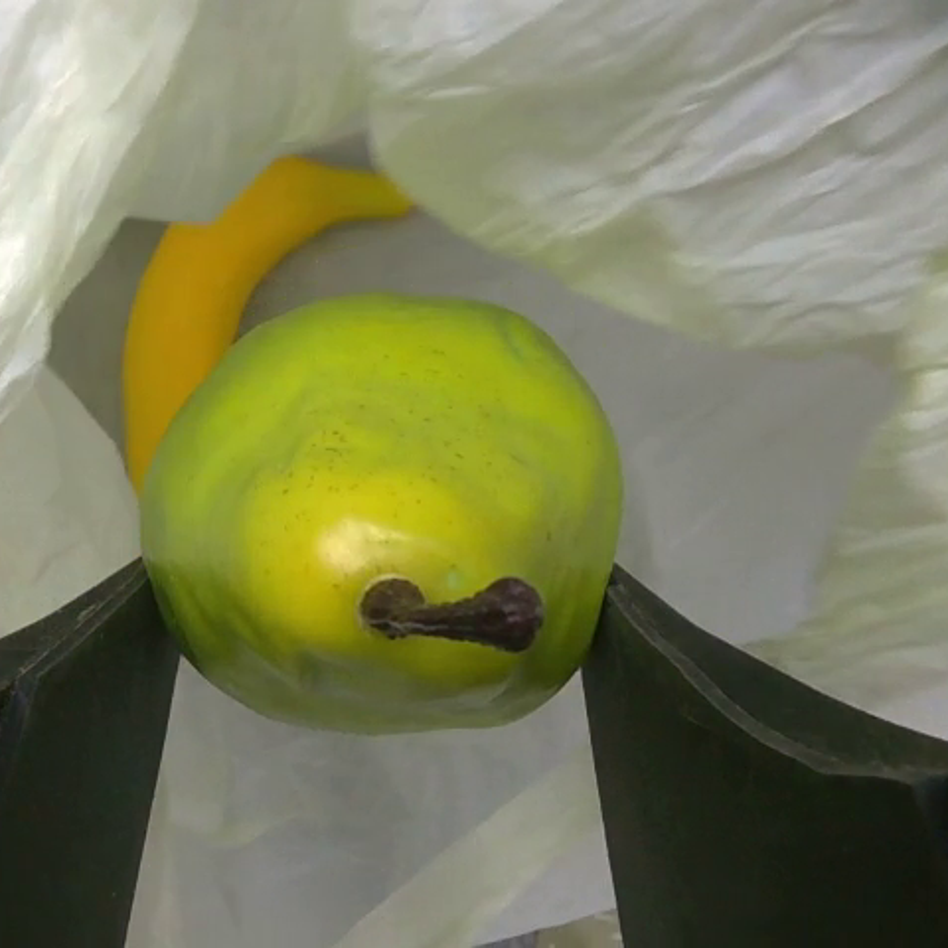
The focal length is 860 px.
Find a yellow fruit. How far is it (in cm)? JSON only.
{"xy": [388, 478], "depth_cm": 10.7}
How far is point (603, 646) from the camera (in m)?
0.126
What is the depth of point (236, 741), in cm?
29.4
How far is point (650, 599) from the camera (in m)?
0.121
